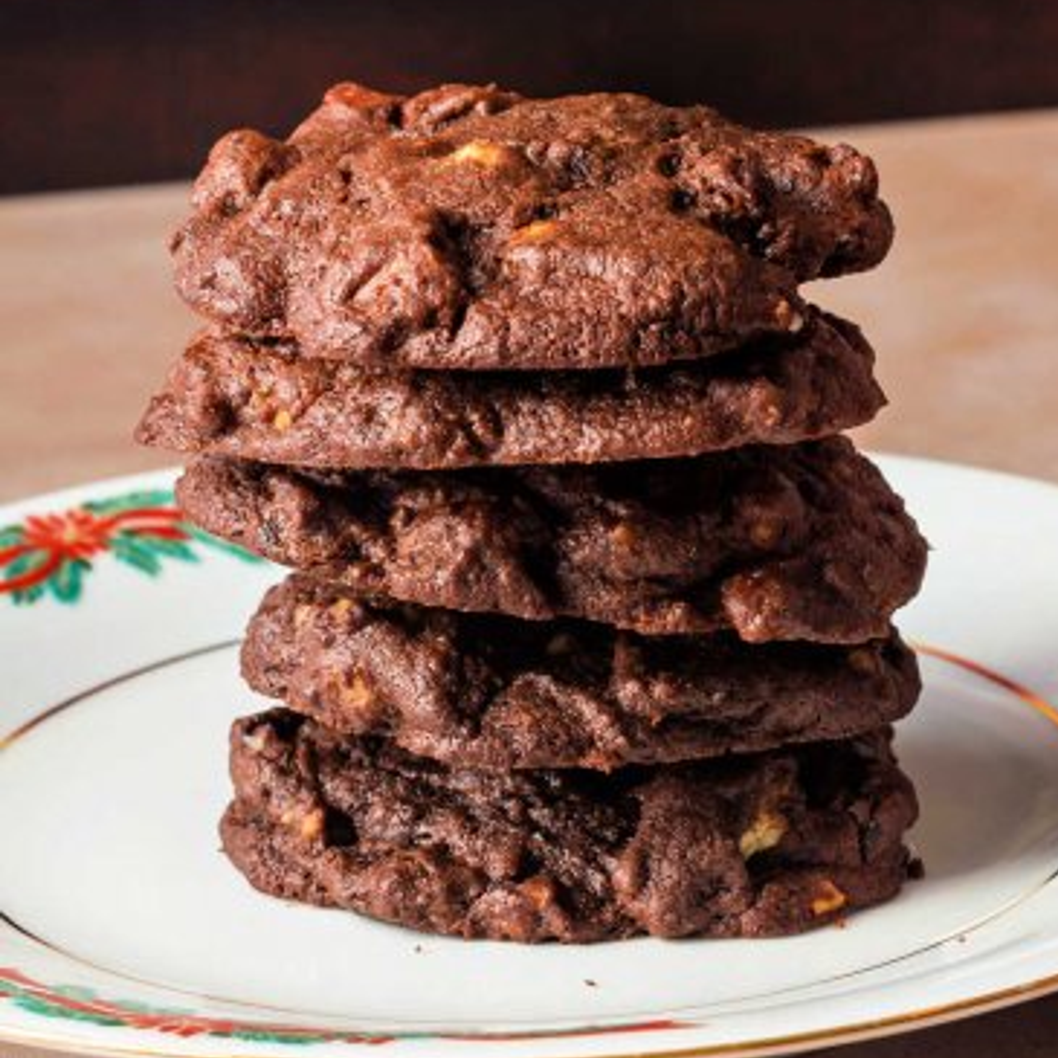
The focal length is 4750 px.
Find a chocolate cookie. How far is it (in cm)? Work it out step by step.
Position in the image: (505, 407)
Edges: (140, 424), (882, 395)
Span in pixels = √((882 - 140)² + (424 - 395)²) = 743 px
Physical span ≈ 8.0 cm
Depth = focal length × physical span / span in pixels = 4750 × 8.0 / 743 = 51.1 cm
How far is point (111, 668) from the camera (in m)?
0.61
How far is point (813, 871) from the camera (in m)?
0.54
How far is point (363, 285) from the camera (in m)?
0.51
